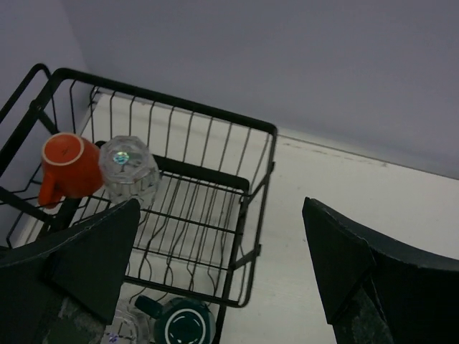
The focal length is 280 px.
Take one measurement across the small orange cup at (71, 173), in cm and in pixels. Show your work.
Actual size ≈ 6.9 cm
Edge pixels: (71, 133), (71, 197)
Apparent size = 197 - 133 = 64 px
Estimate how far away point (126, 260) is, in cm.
13.5
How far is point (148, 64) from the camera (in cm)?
54.9
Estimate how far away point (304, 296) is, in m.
0.486
